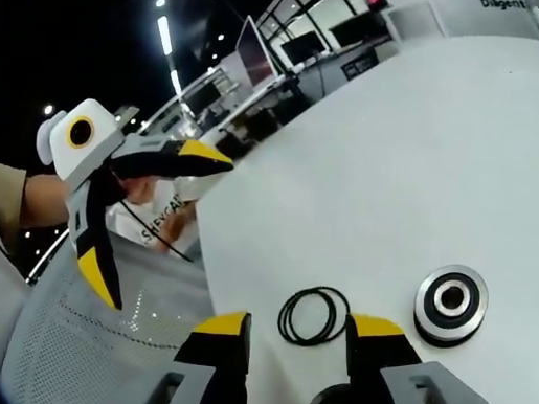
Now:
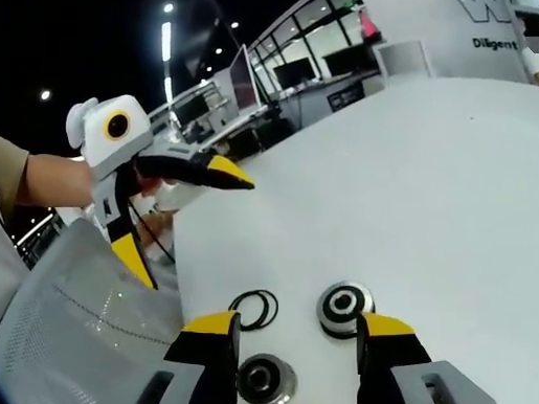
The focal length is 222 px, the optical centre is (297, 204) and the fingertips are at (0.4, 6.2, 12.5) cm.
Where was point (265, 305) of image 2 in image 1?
[330, 306]
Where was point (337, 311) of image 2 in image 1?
[445, 310]
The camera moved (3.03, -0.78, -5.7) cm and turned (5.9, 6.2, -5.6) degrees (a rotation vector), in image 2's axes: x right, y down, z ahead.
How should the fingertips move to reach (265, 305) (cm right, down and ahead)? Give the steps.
Same point in image 1: (330, 306)
Lens distortion: small
Corrected for the turn = (330, 306) rotated by (-5.9, -6.2, 5.6) degrees = (295, 336)
Shift in y = 336 - 305 = 31 px
Pixels from centre = 336 - 204 = 132 px
Depth = (focal length * move down - pixels from centre * move ahead) / shift = (222 * (-0.78) - 132 * (-5.7)) / 31 = (-173.16 - (-752.4)) / 31 = 579.24 / 31 = 18.7 cm
Right of the camera ≈ -3.0 cm
Down from the camera ≈ 9.2 cm
From the fingertips = (right, down, depth) - fingertips = (-3.0, 9.2, 18.7) - (0.4, 6.2, 12.5) = (-3.4, 3.0, 6.2) cm
Between the fingers? no
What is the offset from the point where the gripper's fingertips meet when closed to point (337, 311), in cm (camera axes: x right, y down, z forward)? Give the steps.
Same point in image 1: (445, 310)
Lens distortion: too large to triangulate
Depth by eye ≈ 14.0 cm
Right of the camera ≈ 2.7 cm
Down from the camera ≈ 7.4 cm
From the fingertips = (right, down, depth) - fingertips = (2.7, 7.4, 14.0) - (0.4, 6.2, 12.5) = (2.3, 1.2, 1.5) cm
Between the fingers? maybe
